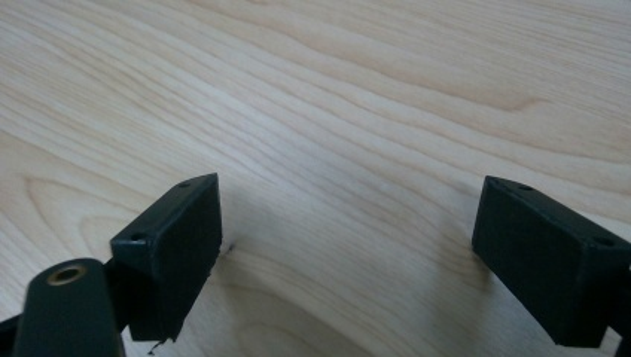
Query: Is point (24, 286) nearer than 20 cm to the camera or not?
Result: Yes.
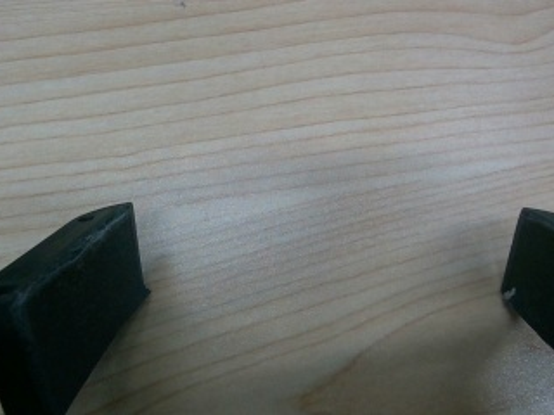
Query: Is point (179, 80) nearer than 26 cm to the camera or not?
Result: Yes.
